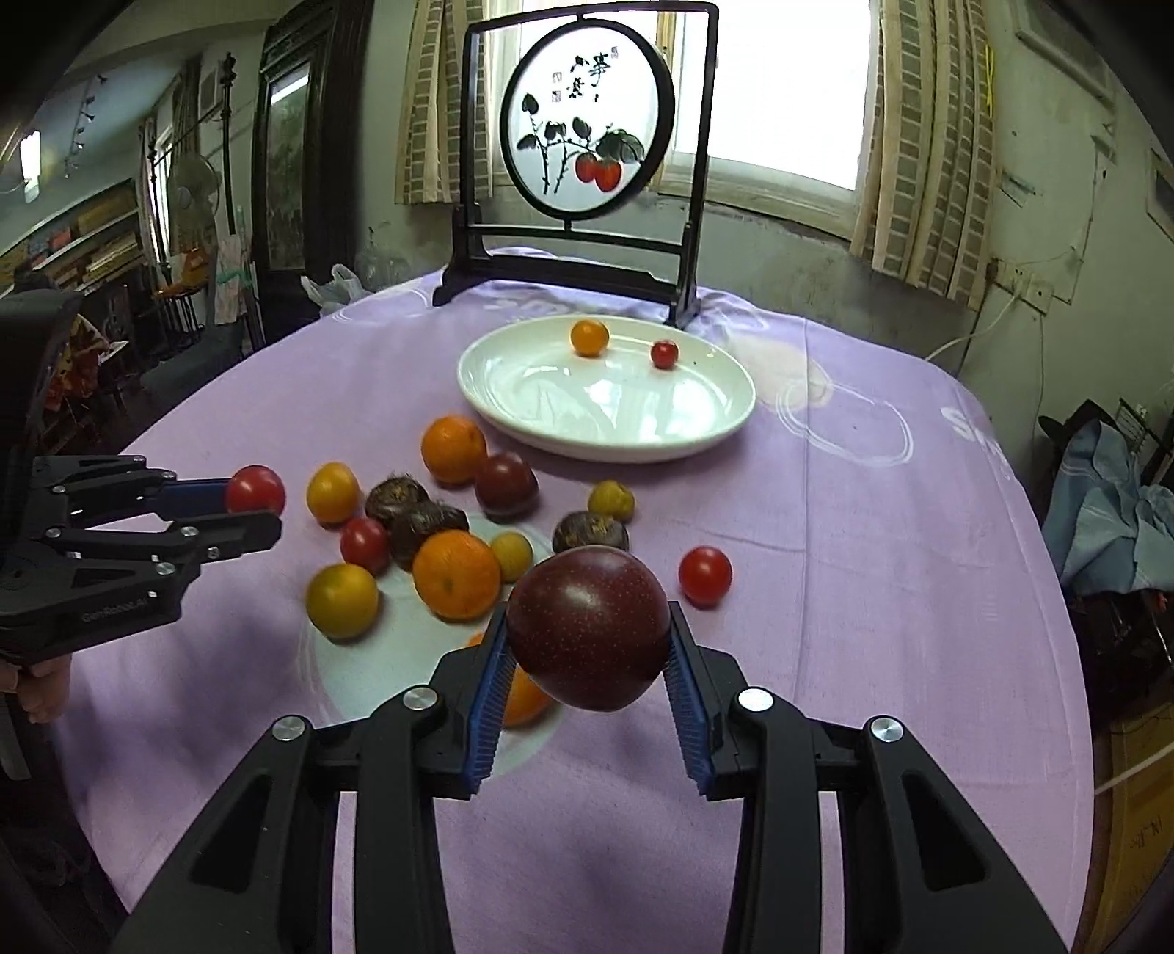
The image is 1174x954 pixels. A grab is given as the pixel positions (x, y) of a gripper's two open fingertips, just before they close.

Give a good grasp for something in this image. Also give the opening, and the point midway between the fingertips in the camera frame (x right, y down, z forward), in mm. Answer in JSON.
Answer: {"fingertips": [[298, 522], [375, 485]], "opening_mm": 60, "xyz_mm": [-167, 3, 266]}

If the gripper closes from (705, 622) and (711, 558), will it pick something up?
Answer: Yes

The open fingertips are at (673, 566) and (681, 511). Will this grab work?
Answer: No

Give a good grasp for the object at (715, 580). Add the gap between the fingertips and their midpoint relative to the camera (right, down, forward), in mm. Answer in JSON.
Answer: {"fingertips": [[658, 572], [743, 602]], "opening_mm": 51, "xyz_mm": [61, 48, 241]}

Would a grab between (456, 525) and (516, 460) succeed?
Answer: No

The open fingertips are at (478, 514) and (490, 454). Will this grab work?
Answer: No

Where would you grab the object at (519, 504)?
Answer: [[457, 499], [558, 496]]

